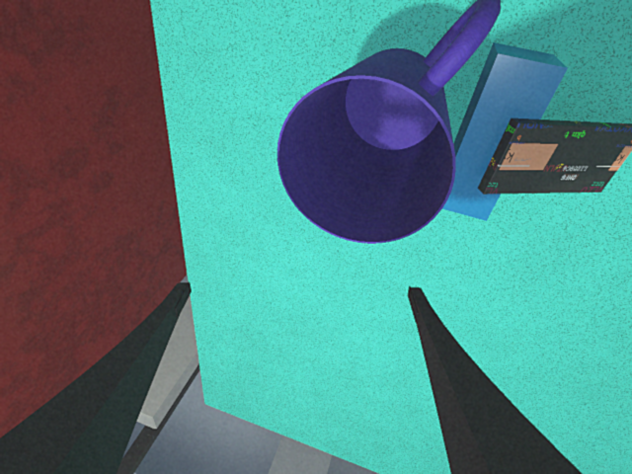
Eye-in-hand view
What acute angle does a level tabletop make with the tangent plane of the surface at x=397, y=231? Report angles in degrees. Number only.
86
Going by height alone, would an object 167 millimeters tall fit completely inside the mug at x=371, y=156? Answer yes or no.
No
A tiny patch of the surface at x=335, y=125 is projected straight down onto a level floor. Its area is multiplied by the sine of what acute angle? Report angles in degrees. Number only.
4
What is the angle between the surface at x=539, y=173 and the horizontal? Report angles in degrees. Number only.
31
